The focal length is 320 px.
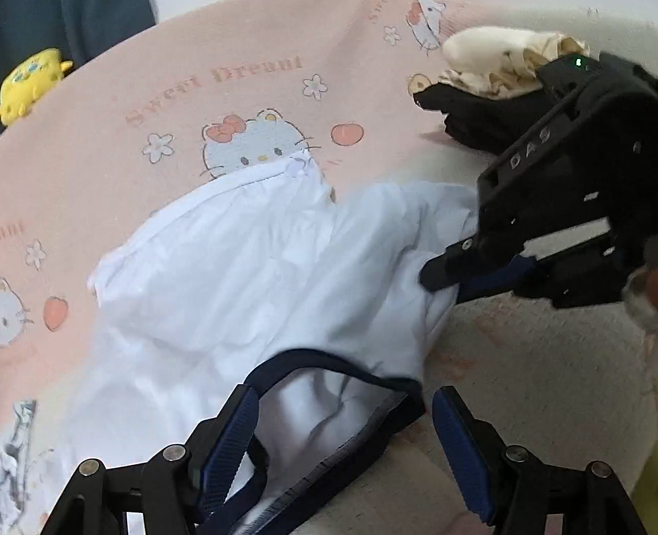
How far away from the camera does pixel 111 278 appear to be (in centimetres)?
38.3

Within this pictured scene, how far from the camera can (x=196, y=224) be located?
15.88 inches

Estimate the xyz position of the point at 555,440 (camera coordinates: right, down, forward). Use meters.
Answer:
(0.110, 0.080, 0.107)

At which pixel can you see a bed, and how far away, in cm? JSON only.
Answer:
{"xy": [256, 47], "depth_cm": 49.5}

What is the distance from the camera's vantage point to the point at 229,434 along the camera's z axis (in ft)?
0.27

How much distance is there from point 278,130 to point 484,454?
1.789 ft

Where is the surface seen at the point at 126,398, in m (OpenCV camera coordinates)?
(-0.146, 0.087, 0.178)

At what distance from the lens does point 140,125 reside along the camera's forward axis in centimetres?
42.7

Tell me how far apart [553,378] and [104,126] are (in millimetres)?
655

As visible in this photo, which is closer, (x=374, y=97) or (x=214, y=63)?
(x=214, y=63)

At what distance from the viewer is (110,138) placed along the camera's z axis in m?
0.41

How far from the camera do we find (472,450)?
2.72 inches

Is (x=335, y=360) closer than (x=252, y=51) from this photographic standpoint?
Yes

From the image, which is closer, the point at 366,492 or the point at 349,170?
the point at 366,492

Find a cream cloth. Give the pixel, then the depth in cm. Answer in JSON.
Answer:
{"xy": [497, 58], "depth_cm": 27.0}

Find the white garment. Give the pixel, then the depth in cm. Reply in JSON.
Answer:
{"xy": [225, 284], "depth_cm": 28.3}

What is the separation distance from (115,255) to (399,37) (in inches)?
28.49

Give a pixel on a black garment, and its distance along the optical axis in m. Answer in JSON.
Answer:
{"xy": [482, 110], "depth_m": 0.299}

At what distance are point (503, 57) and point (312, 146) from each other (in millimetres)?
349

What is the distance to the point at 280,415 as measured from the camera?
130 mm

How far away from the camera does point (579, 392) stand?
0.12m
